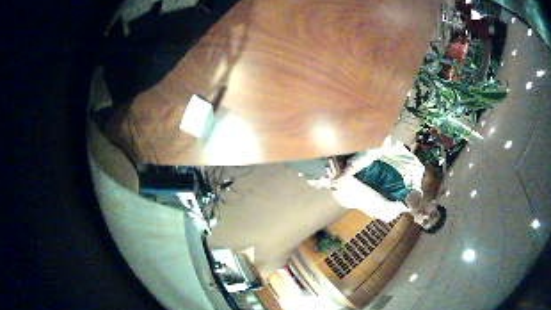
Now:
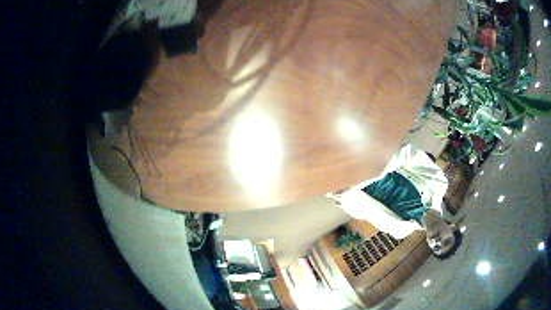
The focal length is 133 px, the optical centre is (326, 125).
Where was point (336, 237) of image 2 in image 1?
[316, 243]
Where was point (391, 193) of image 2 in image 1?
[377, 178]
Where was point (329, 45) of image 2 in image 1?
[383, 52]
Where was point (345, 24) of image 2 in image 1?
[389, 44]
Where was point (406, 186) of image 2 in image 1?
[389, 171]
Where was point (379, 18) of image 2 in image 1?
[399, 44]
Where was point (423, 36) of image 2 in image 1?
[413, 53]
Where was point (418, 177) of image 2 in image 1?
[399, 162]
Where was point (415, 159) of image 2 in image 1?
[395, 148]
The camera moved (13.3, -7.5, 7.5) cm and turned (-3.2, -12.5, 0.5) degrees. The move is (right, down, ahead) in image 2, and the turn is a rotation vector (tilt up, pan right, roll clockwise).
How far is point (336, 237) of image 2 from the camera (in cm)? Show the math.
In image 1: (316, 243)
Lens distortion: too large to triangulate
Estimated depth: about 331.2 cm
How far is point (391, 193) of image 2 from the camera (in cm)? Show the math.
In image 1: (377, 178)
Lens distortion: too large to triangulate
Estimated depth: about 58.9 cm
